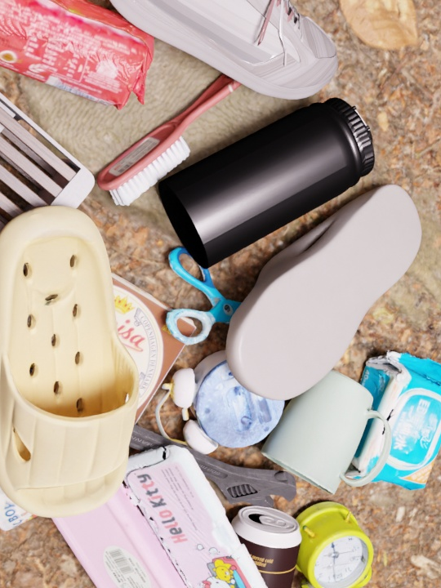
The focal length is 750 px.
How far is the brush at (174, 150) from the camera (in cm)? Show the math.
Opposite edges: (108, 192), (239, 84)
Actual size across the view ≈ 15.0 cm
Size in the image = √((239 - 108)² + (192 - 84)²) = 170 px
Depth = focal length × actual size / size in the image = 750 × 15.0 / 170 = 66.2 cm
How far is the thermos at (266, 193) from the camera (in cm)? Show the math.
Opposite edges: (175, 230), (366, 124)
Actual size across the view ≈ 19.6 cm
Size in the image = √((366 - 175)² + (230 - 124)²) = 218 px
Depth = focal length × actual size / size in the image = 750 × 19.6 / 218 = 67.4 cm
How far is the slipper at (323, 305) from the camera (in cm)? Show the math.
Opposite edges: (399, 186), (245, 388)
Actual size across the view ≈ 24.3 cm
Size in the image = √((399 - 245)² + (388 - 186)²) = 254 px
Depth = focal length × actual size / size in the image = 750 × 24.3 / 254 = 71.8 cm
